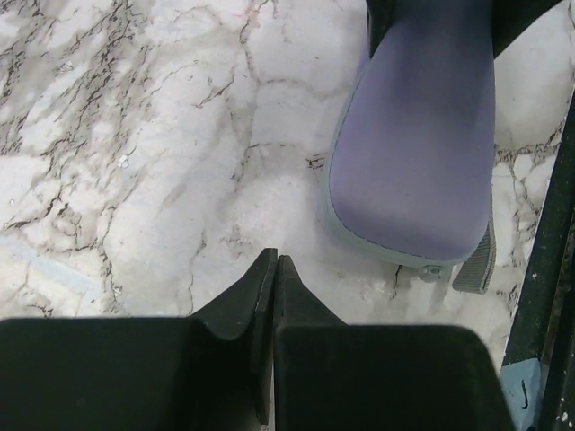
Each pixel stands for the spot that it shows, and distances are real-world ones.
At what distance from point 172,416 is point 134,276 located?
0.499ft

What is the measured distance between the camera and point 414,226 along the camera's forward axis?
132mm

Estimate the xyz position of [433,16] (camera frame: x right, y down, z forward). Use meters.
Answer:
(0.061, -0.087, 0.149)

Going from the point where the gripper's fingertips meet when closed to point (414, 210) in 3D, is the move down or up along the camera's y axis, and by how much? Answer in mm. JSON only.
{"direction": "up", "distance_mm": 22}

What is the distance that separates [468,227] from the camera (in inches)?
5.29

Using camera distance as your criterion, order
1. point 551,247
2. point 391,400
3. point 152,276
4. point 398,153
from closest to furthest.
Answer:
point 391,400 < point 398,153 < point 152,276 < point 551,247

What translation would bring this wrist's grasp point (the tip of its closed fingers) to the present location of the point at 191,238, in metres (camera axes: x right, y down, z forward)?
(-0.043, -0.009, 0.026)

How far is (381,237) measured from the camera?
135mm

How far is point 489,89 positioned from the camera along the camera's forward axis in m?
0.15

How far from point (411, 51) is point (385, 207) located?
6.8 centimetres

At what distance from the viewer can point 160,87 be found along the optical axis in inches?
7.76

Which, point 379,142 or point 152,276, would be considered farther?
point 152,276

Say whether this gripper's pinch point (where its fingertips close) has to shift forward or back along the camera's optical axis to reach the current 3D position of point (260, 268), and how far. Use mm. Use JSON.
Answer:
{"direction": "back", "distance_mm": 29}

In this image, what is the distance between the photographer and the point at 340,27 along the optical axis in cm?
21.6

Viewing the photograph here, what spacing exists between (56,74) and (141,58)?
0.05 metres

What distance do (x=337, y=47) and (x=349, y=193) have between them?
0.403 ft

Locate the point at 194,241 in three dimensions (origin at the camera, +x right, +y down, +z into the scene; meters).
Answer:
(-0.047, 0.011, 0.175)

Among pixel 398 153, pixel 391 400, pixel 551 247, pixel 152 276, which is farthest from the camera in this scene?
pixel 551 247

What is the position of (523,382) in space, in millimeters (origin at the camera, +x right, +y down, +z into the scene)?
(121, 85, 181)

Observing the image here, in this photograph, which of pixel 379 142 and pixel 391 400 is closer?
pixel 391 400

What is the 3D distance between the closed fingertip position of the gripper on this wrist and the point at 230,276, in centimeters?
3.3

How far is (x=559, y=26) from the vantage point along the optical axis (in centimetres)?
22.8

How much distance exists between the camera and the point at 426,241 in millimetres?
134

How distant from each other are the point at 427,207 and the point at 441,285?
64mm

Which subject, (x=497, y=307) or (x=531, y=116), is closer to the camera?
(x=497, y=307)

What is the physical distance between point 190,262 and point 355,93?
0.11 meters

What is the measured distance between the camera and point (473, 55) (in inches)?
5.79
